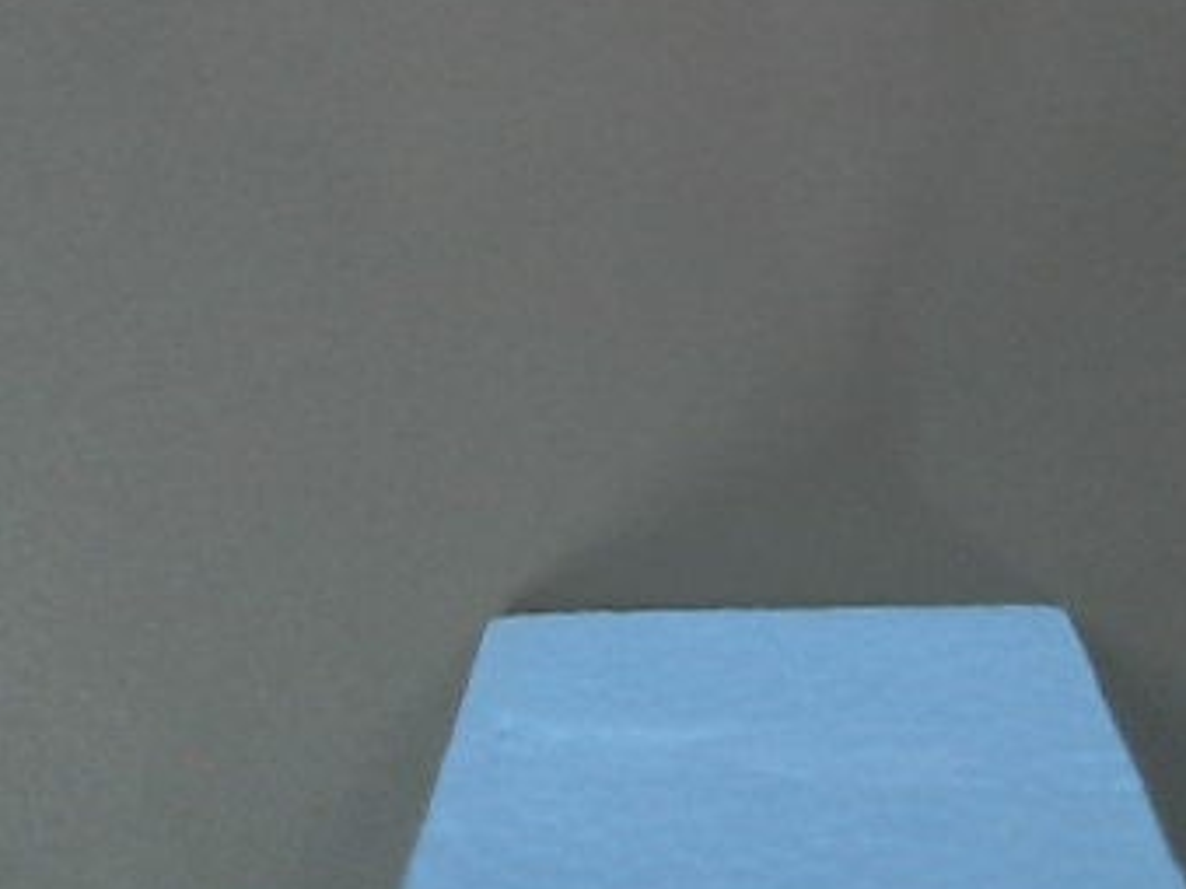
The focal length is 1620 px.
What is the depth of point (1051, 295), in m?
0.165
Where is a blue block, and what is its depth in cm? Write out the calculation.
Location: (718, 824)
Opposite edges: (428, 824), (1156, 824)
Apparent size = 1156 - 428 = 728 px
Actual size ≈ 5.8 cm
Depth = focal length * actual size / apparent size = 1620 * 5.8 / 728 = 12.9 cm
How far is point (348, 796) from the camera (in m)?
0.181
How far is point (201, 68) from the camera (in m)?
0.165
